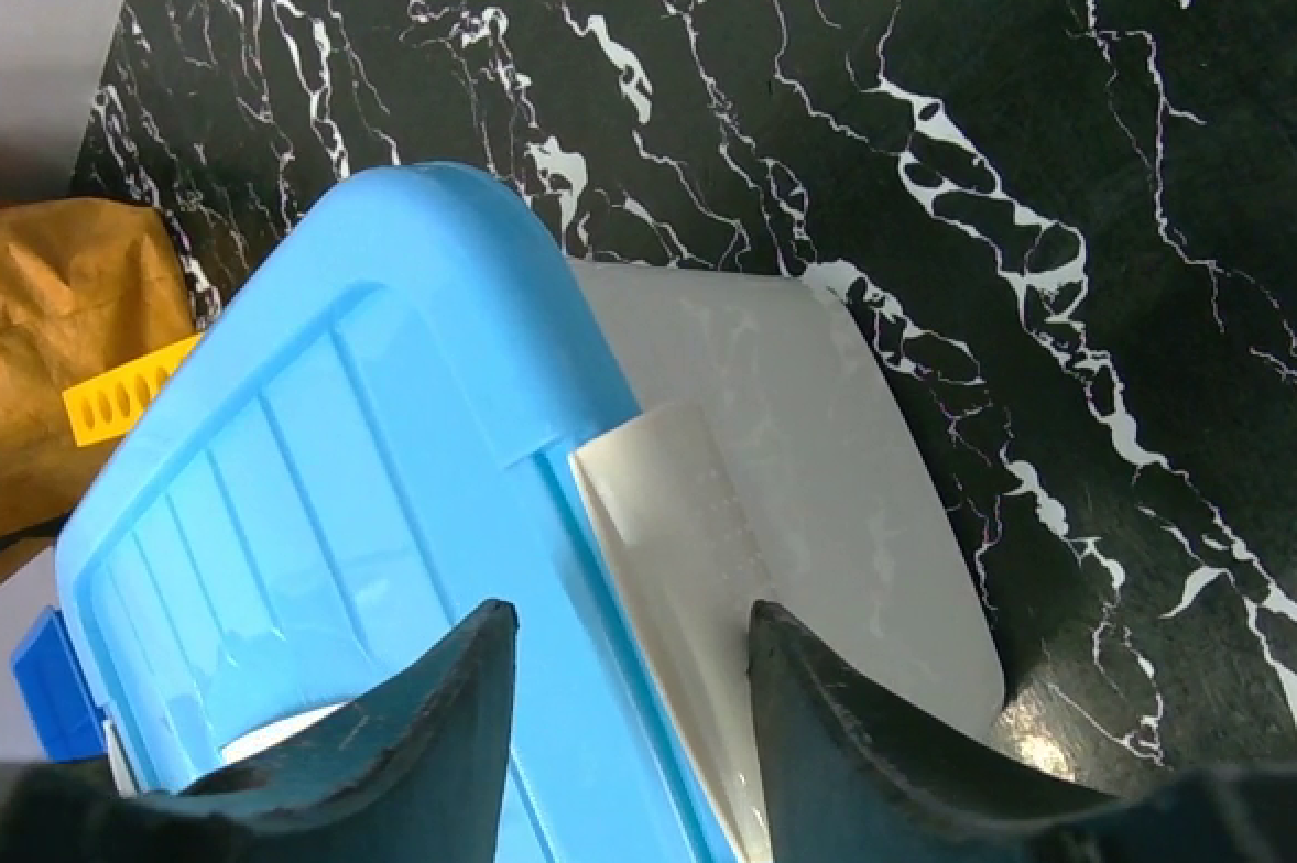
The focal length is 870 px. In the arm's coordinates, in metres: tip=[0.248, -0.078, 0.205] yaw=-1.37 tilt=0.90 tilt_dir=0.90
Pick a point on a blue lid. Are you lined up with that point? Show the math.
Blue lid: pixel (344, 476)
Where the gripper would land, going straight down: (654, 613)
Gap right in the picture ≈ -0.099 m
Gap up in the picture ≈ 0.013 m
Picture right, in the arm's axes = (cos(yaw), sin(yaw)) = (cos(-1.37), sin(-1.37)) = (0.199, -0.980)
Picture up, in the arm's axes = (-sin(yaw), cos(yaw)) = (0.980, 0.199)
Move = gap right × picture right + gap up × picture up = -0.099 × (0.199, -0.980) + 0.013 × (0.980, 0.199) = (-0.007, 0.100) m
New position = tip + move = (0.248, -0.078) + (-0.007, 0.100) = (0.241, 0.022) m
Length of the move = √((-0.007)² + 0.100²) = 0.100 m
Lined up (within 0.02 m)? 0.100 ≥ 0.02, so no
